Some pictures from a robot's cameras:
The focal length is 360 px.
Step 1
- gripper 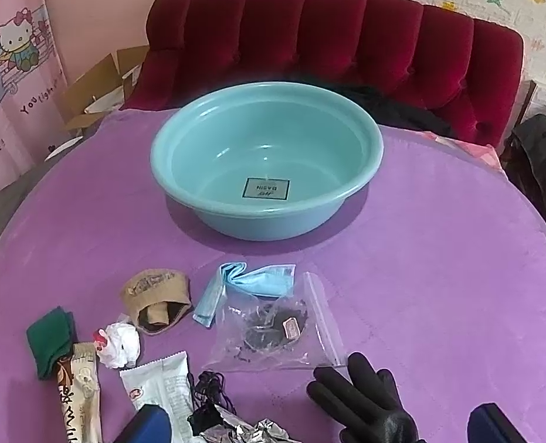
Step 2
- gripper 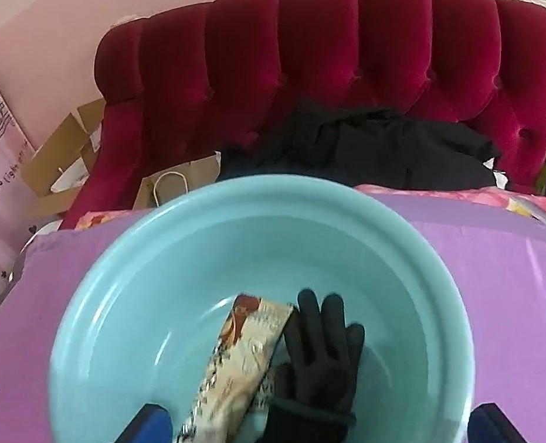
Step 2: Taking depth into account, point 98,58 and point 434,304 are 1049 mm apart.
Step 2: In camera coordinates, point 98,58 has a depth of 871 mm.
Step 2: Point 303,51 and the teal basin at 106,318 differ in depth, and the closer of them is the teal basin at 106,318.
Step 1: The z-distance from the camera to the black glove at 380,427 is 244 mm.
